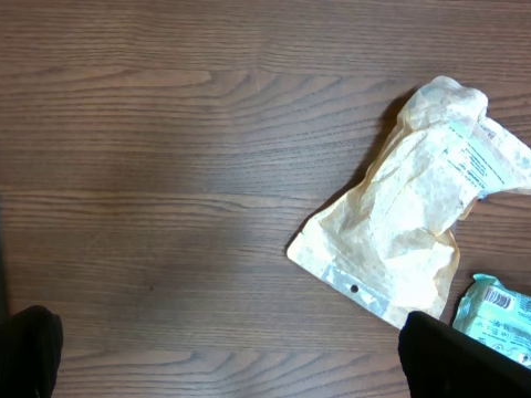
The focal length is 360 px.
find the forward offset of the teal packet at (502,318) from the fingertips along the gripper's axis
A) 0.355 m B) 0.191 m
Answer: B) 0.191 m
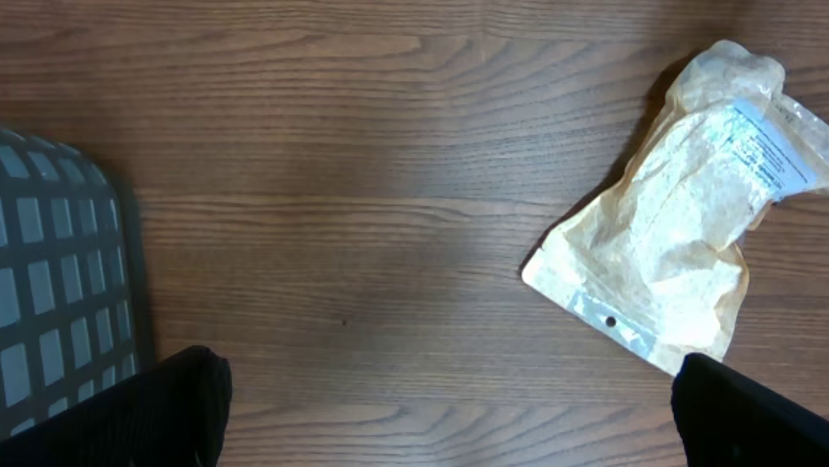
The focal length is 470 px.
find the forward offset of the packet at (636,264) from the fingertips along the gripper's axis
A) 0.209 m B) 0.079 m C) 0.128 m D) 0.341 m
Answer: A) 0.209 m
